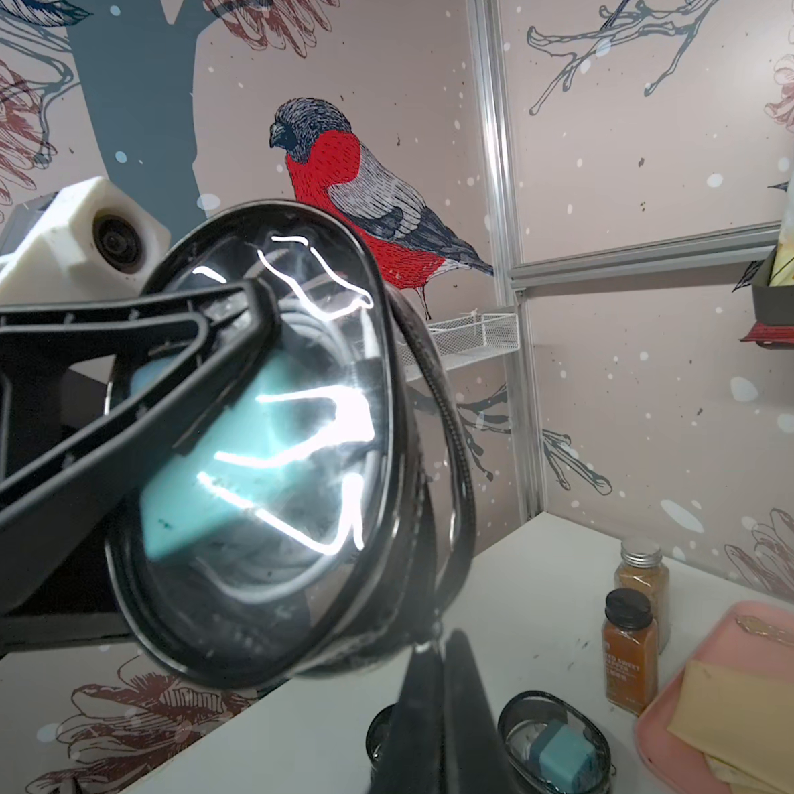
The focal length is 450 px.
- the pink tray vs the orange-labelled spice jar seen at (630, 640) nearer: orange-labelled spice jar
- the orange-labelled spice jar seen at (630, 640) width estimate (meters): 0.051
